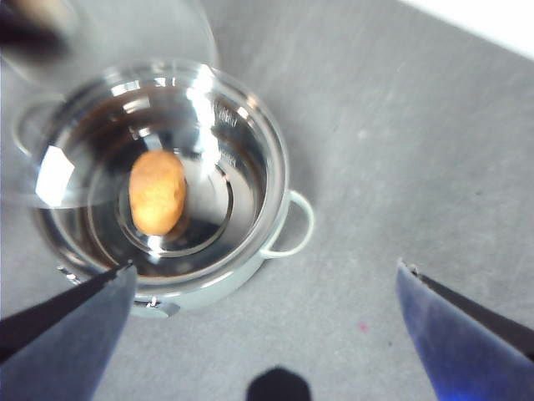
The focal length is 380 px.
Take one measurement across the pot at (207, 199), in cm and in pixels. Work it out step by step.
True size ~ 23.0 cm
Edge pixels: (46, 238), (279, 131)
Size in pixels = sqrt((279 - 46)**2 + (238 - 131)**2) = 256 px
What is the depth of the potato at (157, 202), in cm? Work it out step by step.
True size ~ 9.0 cm
Edge pixels: (157, 150), (157, 235)
Size in pixels = 235 - 150 = 85 px
Distance from the camera = focal length * true size / size in pixels = 380 * 9.0 / 85 = 40.2 cm
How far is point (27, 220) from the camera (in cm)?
46.4
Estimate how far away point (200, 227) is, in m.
0.464
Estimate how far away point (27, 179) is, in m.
0.331
